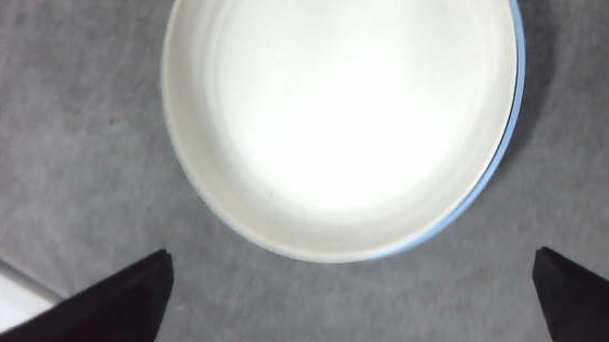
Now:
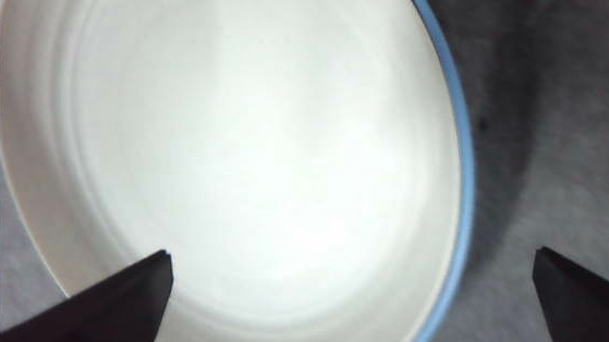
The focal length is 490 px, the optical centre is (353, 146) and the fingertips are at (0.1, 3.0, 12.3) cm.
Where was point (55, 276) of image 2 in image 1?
[185, 159]
